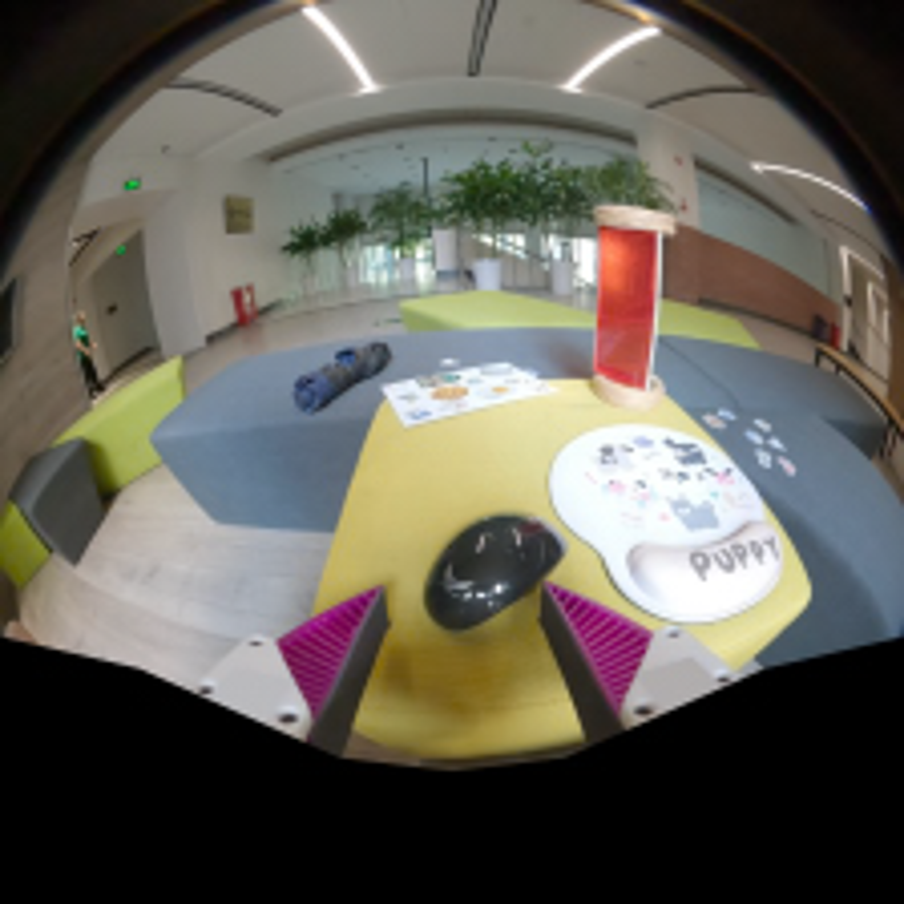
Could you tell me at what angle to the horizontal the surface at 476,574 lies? 14 degrees
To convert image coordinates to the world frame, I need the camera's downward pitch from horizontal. 34 degrees
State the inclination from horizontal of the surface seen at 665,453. 1 degree
